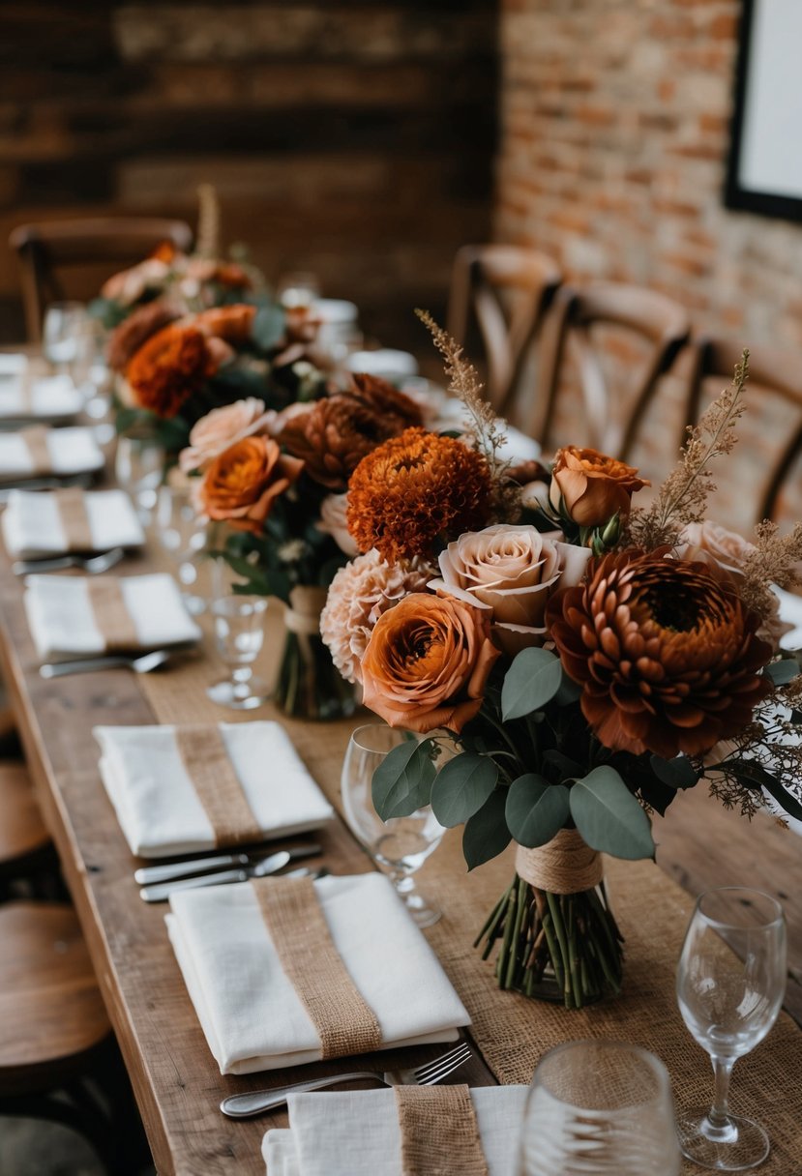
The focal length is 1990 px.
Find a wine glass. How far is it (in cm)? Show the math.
Pixel: (730, 1012)
Edges: (719, 1169), (737, 887)
Size in pixels = √((737 - 719)² + (1169 - 887)²) = 283 px
Physical size ≈ 17.9 cm
Distance from the camera = focal length × physical size / size in pixels = 1990 × 17.9 / 283 = 125.9 cm
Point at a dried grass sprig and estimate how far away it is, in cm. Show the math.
Pixel: (479, 418)
Edges: (427, 311), (517, 516)
Size in pixels = √((517 - 427)² + (516 - 311)²) = 224 px
Physical size ≈ 15.6 cm
Distance from the camera = focal length × physical size / size in pixels = 1990 × 15.6 / 224 = 138.6 cm
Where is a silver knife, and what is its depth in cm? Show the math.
Pixel: (209, 865)
Edges: (134, 876), (320, 848)
Size in pixels = √((320 - 134)² + (876 - 848)²) = 188 px
Physical size ≈ 14.8 cm
Distance from the camera = focal length × physical size / size in pixels = 1990 × 14.8 / 188 = 156.7 cm
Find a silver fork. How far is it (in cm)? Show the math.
Pixel: (387, 1078)
Edges: (220, 1106), (469, 1057)
Size in pixels = √((469 - 220)² + (1106 - 1057)²) = 254 px
Physical size ≈ 17.1 cm
Distance from the camera = focal length × physical size / size in pixels = 1990 × 17.1 / 254 = 134.0 cm
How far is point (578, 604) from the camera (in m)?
1.256
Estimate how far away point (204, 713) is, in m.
1.843
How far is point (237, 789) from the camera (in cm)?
165.1
